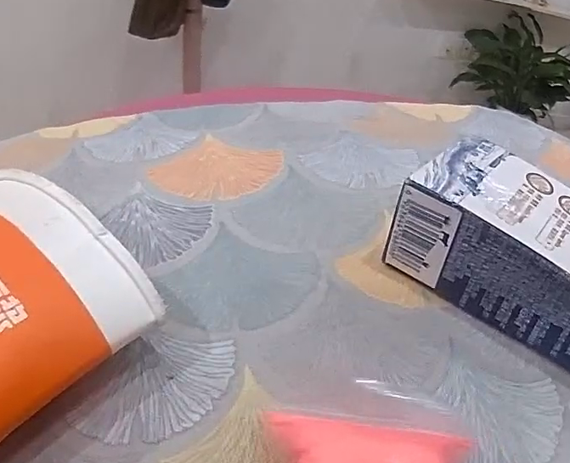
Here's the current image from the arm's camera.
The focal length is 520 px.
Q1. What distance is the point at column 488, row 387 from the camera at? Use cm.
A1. 14.9 centimeters from the camera.

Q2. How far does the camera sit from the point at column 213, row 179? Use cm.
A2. It's about 22.4 centimeters away.

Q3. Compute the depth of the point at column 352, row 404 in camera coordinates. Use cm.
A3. About 14.3 centimeters from the camera.

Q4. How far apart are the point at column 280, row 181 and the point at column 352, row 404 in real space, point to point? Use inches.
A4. Around 4.3 inches.

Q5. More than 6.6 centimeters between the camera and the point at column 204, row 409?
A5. Yes

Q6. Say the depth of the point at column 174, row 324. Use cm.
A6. 16.4 centimeters.

